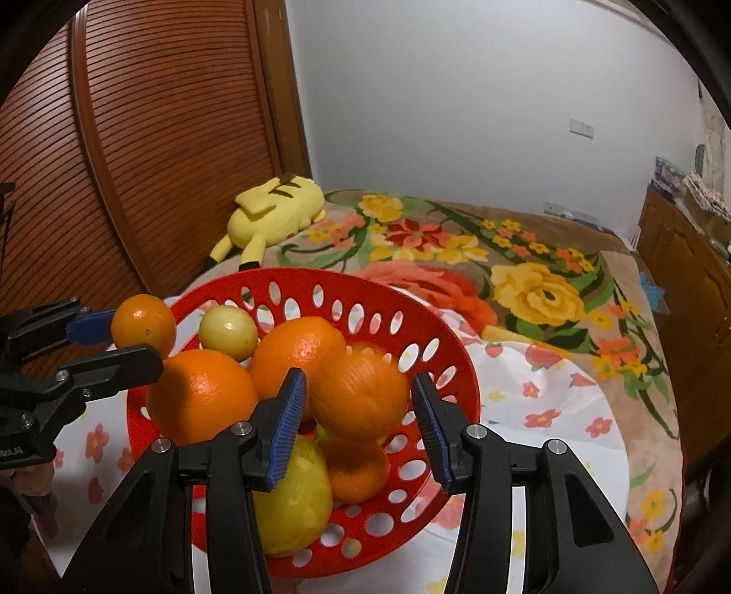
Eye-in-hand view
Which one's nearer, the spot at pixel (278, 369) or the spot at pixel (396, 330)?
the spot at pixel (278, 369)
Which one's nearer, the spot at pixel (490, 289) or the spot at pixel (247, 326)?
the spot at pixel (247, 326)
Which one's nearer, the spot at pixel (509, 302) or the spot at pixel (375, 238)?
the spot at pixel (509, 302)
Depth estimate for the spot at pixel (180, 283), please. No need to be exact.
31 inches
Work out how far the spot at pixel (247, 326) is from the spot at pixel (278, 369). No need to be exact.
2 inches
